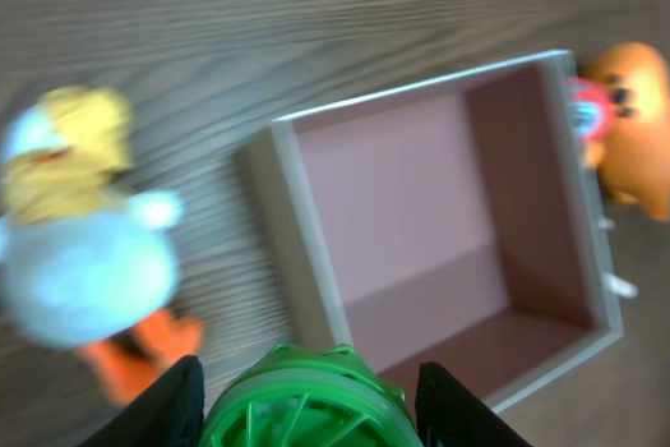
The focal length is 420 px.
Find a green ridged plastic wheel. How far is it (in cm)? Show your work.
Location: (308, 408)
Edges: (217, 402), (402, 402)
Span in pixels = 402 - 217 = 185 px
Real span ~ 3.7 cm
Distance = focal length * real span / span in pixels = 420 * 3.7 / 185 = 8.4 cm
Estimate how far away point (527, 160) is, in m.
0.294
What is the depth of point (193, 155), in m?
0.260
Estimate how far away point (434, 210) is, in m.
0.324
